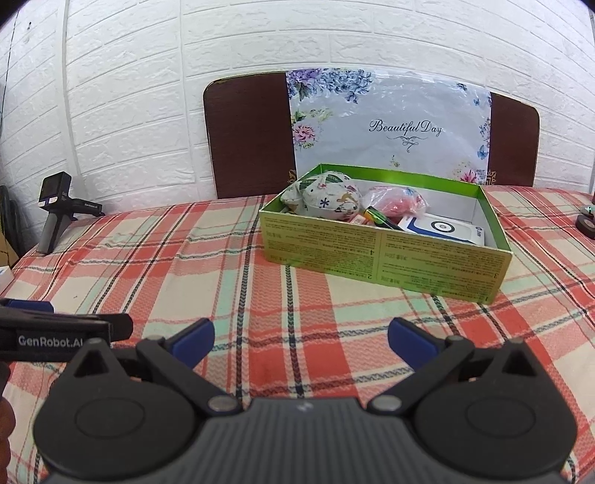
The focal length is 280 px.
### Give the pixel coordinates of the table.
(148, 260)

### Give a pixel on a green cardboard box, and its distance along the optical axis in millimetres.
(383, 257), 274mm

### Tell me the distance from the viewpoint to the pink plastic bag. [millimetres]
342mm, roughly.

### Along the viewing direction, how far away is the floral sheet at (372, 127)? [millimetres]
506mm or so.

